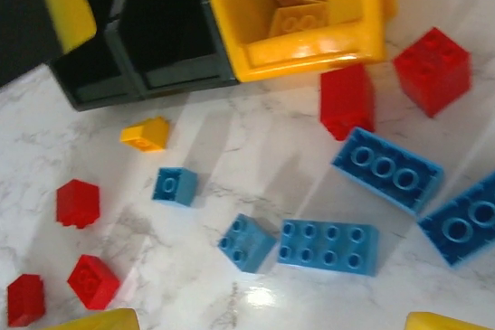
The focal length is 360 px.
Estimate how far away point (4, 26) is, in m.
0.123
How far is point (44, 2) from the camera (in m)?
0.133
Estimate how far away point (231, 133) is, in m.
0.326
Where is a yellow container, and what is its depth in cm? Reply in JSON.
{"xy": [244, 5], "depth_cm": 28.5}
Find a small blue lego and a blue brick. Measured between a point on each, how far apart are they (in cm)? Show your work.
Small blue lego: at (176, 184), depth ~ 31.4 cm
Blue brick: at (397, 174), depth ~ 21.7 cm
Offset in the image plane ~ 16.1 cm
Depth offset = 31.4 - 21.7 = 9.7 cm
Total distance = sqrt(offset in the image plane**2 + depth offset**2) = sqrt(16.1**2 + 9.7**2) = 18.8 cm
